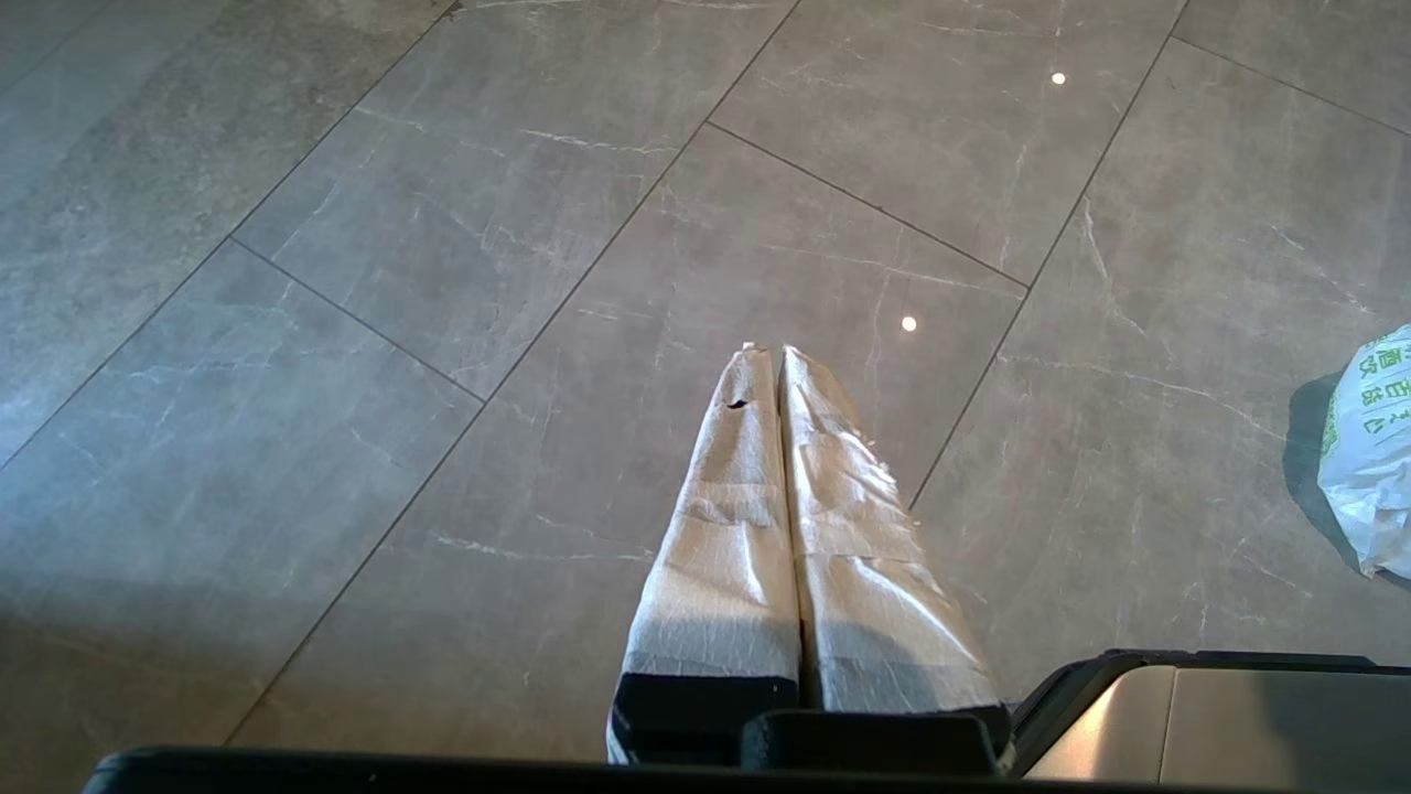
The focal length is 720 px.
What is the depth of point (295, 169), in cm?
83.8
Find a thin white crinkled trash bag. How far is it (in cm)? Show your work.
Location: (1364, 470)
Endpoints: (1364, 345), (1364, 573)
Span in pixels = 573 - 345 = 228 px
Real span ≈ 21.2 cm
Depth = focal length * real span / span in pixels = 720 * 21.2 / 228 = 66.9 cm
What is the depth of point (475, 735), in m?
0.631
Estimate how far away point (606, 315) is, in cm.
76.4
